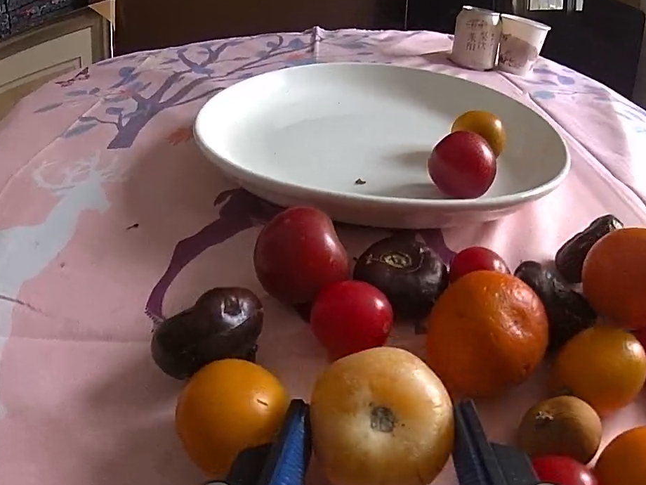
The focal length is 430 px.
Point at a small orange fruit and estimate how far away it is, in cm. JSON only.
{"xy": [489, 333], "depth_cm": 13.9}
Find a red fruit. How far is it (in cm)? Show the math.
Pixel: (298, 251)
Endpoints: (258, 275), (338, 237)
Apparent span = √((338 - 258)² + (275 - 237)²) = 89 px
Physical span ≈ 3.6 cm
Depth = focal length × physical span / apparent span = 430 × 3.6 / 89 = 17.4 cm
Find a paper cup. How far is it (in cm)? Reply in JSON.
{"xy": [520, 35], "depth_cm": 50.1}
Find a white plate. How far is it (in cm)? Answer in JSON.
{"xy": [298, 136], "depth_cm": 29.6}
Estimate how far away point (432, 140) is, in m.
0.313
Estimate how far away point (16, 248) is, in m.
0.195
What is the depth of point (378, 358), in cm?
11.9
